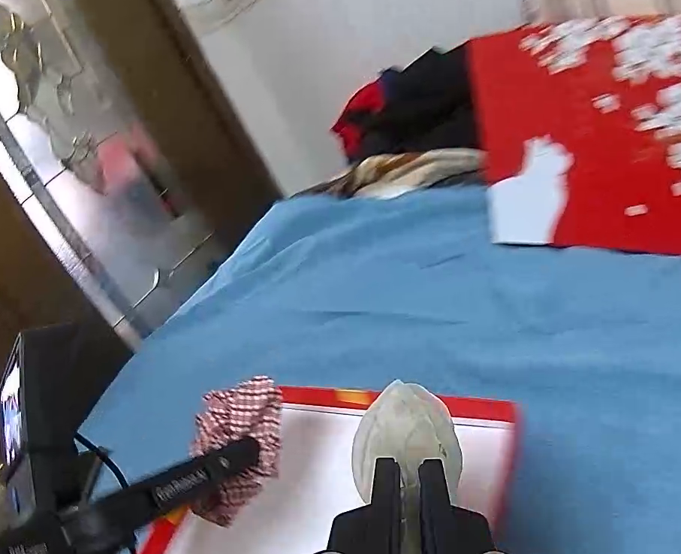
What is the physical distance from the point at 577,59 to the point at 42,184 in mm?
1014

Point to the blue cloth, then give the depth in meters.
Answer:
(634, 359), 0.282 meters

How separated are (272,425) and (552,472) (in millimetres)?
183

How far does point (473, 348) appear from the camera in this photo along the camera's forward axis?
0.371m

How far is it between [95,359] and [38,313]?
0.581ft

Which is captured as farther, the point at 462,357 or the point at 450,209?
the point at 450,209

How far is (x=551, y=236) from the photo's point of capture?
441 mm

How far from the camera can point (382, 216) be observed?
632 mm

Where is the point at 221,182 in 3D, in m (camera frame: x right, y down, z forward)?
(-0.317, -0.255, 1.182)

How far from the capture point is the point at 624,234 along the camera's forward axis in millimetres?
385

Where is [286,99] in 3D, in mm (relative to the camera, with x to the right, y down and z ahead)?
(-153, -477, 1172)

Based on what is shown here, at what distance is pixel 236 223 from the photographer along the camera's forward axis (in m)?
1.217

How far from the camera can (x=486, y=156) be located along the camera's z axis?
0.465 metres

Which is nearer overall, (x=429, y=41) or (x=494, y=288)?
(x=494, y=288)

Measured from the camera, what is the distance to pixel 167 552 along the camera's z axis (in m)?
0.317

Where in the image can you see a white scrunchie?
(405, 427)

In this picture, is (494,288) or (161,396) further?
(161,396)

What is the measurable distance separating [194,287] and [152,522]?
1030mm

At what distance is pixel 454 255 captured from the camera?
0.507 meters
